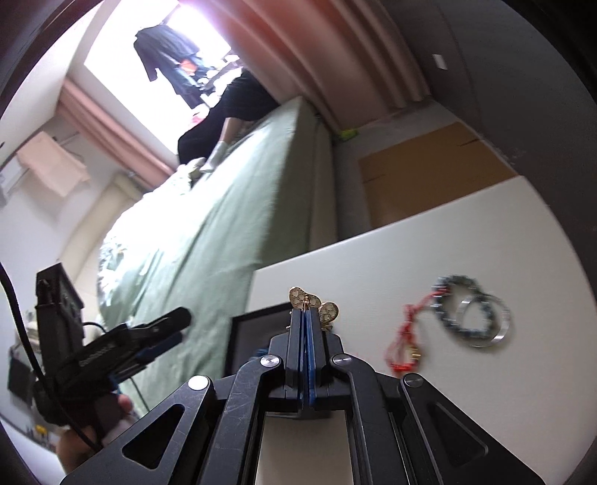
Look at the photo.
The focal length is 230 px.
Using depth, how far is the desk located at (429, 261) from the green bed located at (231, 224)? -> About 48.8 centimeters, straight-line.
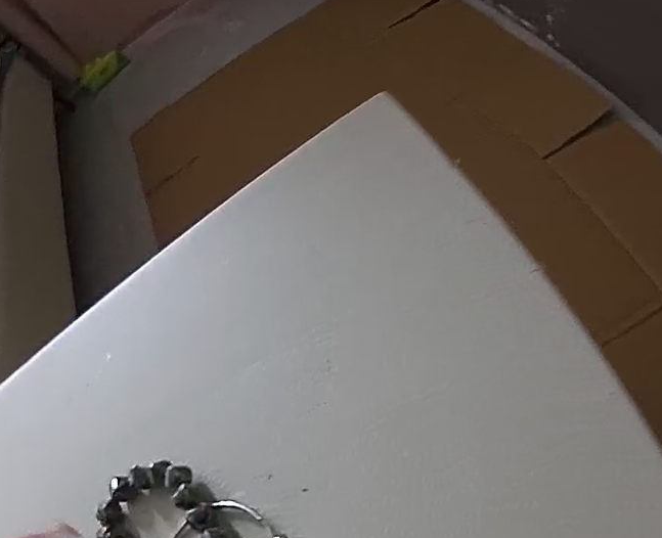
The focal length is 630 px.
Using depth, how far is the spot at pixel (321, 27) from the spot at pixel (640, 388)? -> About 88.8 centimeters, straight-line.
